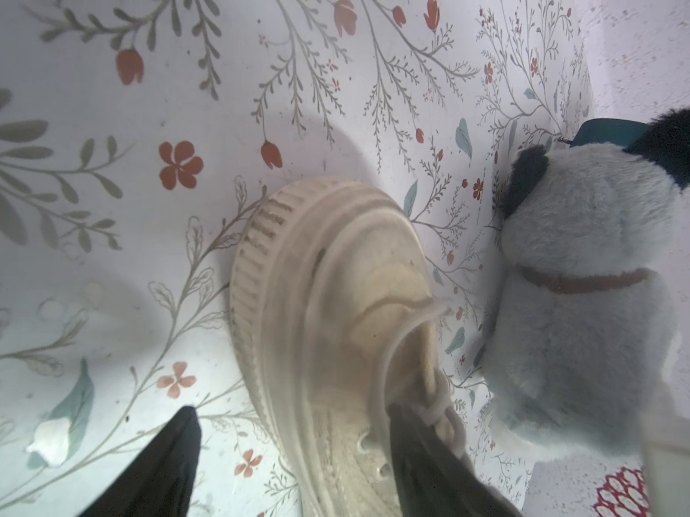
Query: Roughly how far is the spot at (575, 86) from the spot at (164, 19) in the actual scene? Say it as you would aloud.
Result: Four hundred fourteen millimetres.
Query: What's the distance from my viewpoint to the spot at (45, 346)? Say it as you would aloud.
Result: Seventy-seven millimetres.
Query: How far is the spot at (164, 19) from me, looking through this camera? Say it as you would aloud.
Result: Eighty-five millimetres.
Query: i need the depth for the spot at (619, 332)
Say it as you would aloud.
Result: Two hundred forty millimetres.
